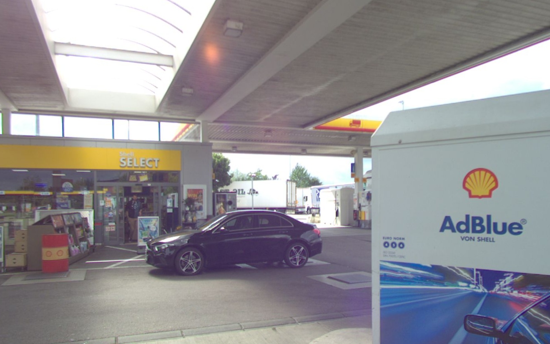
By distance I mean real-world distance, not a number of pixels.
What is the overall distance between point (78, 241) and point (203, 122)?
7322mm

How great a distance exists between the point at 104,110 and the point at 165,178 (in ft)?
19.2

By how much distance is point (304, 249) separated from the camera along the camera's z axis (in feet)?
34.6

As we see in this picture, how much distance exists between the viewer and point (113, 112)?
1615 cm

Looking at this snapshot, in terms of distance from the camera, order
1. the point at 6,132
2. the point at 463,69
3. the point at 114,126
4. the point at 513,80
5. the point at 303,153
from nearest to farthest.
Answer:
the point at 513,80 < the point at 463,69 < the point at 6,132 < the point at 114,126 < the point at 303,153

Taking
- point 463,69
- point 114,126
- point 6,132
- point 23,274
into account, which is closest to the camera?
point 463,69

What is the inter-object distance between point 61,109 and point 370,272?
12.5 meters

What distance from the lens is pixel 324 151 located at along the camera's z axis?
28994 millimetres

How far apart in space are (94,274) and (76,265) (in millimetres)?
1732

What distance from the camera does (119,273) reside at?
987 cm

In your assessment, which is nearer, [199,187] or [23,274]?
[23,274]

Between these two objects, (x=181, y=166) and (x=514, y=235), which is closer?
(x=514, y=235)

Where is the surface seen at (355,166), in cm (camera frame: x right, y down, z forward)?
(506, -32, 2646)

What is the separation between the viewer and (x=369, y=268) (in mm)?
10204

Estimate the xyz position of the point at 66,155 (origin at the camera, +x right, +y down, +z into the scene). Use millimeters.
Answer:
(-7725, -585, 15330)

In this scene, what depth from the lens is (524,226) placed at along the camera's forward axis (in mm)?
3004

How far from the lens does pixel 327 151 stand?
2897 cm

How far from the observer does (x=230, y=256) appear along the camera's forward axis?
971 cm

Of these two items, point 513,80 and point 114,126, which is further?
point 114,126

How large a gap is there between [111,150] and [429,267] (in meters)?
12.0

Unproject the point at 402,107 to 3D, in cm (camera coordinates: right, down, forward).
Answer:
(111, -54, 368)

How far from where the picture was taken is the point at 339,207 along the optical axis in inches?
1071

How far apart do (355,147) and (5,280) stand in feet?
68.4
